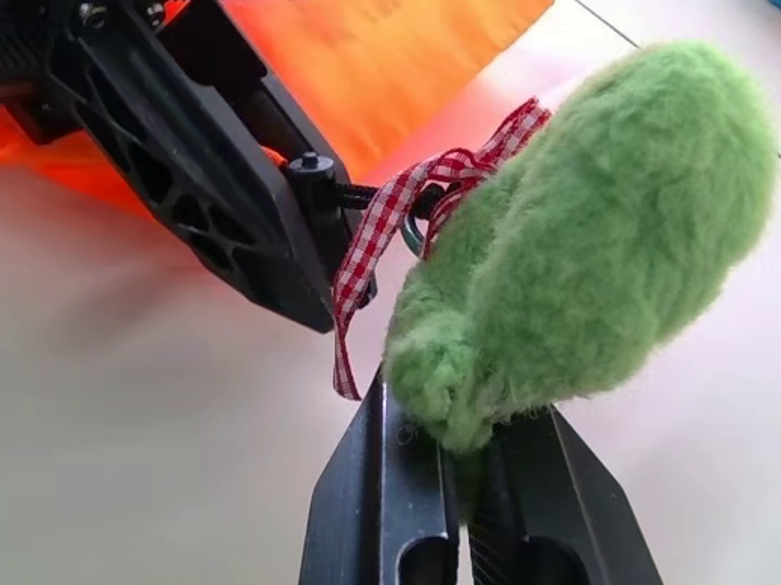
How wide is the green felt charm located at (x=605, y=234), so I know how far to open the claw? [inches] 1.9 in
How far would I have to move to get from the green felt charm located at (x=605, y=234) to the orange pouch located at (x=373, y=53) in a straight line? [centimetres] 17.3 cm
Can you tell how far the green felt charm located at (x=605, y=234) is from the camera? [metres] 0.058 m
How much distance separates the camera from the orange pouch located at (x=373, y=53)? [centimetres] 20.4 cm
